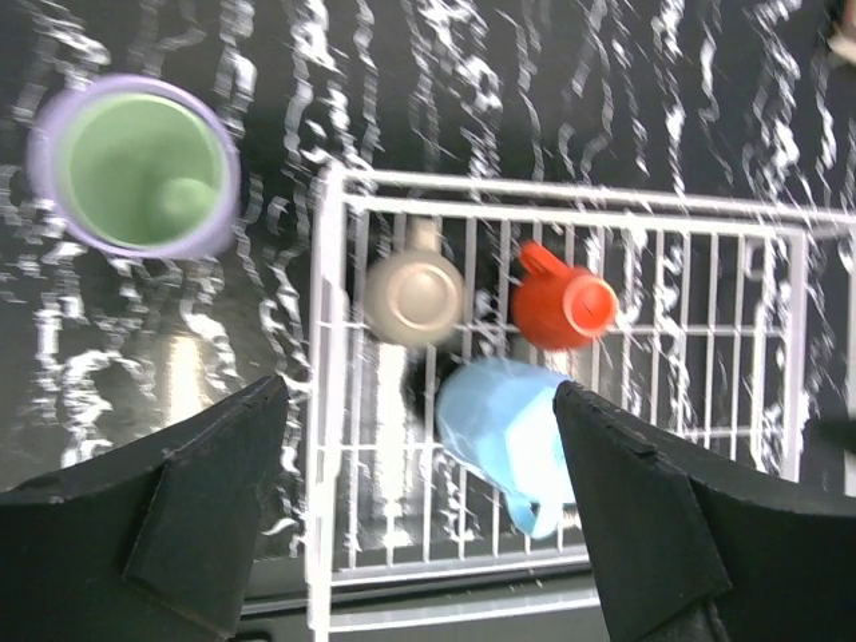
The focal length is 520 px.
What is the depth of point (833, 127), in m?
0.511
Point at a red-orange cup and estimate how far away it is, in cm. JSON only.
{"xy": [563, 304], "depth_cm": 33.4}
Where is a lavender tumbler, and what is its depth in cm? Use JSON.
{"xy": [131, 159], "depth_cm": 30.2}
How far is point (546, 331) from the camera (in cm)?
35.4
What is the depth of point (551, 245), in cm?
44.0
